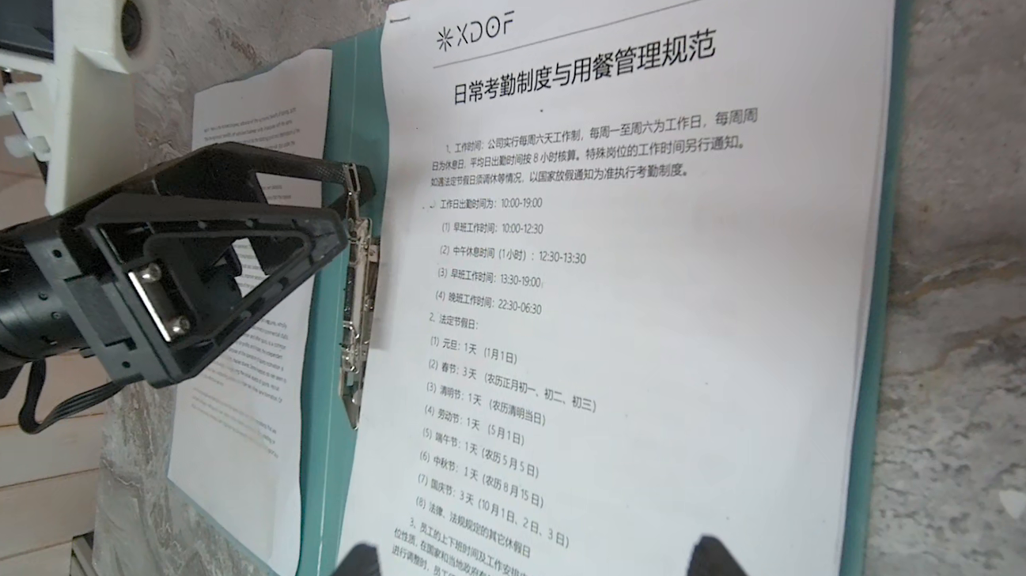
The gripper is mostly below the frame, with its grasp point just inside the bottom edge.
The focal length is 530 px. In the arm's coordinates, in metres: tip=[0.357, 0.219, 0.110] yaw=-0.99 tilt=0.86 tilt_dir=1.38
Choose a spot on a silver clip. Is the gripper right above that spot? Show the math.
Silver clip: pixel (365, 306)
Going straight down, the gripper lands at: (705, 465)
Error right in the image ≈ -0.169 m
Error up in the image ≈ 0.051 m
Image right, in the arm's axes = (cos(yaw), sin(yaw)) = (cos(-0.99), sin(-0.99)) = (0.549, -0.836)
Image up, in the arm's axes = (-sin(yaw), cos(yaw)) = (0.836, 0.549)
Move = error right × image right + error up × image up = -0.169 × (0.549, -0.836) + 0.051 × (0.836, 0.549) = (-0.050, 0.169) m
New position = tip + move = (0.357, 0.219) + (-0.050, 0.169) = (0.307, 0.388) m
Length of the move = √((-0.050)² + 0.169²) = 0.176 m
Lined up (within 0.02 m)? 0.176 ≥ 0.02, so no
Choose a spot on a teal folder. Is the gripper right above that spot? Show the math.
Teal folder: pixel (355, 115)
Going straight down, the gripper lands at: (705, 465)
Error right in the image ≈ -0.189 m
Error up in the image ≈ 0.150 m
Image right, in the arm's axes = (cos(yaw), sin(yaw)) = (cos(-0.99), sin(-0.99)) = (0.549, -0.836)
Image up, in the arm's axes = (-sin(yaw), cos(yaw)) = (0.836, 0.549)
Move = error right × image right + error up × image up = -0.189 × (0.549, -0.836) + 0.150 × (0.836, 0.549) = (0.022, 0.240) m
New position = tip + move = (0.357, 0.219) + (0.022, 0.240) = (0.379, 0.459) m
Length of the move = √(0.022² + 0.240²) = 0.241 m
Lined up (within 0.02 m)? 0.241 ≥ 0.02, so no
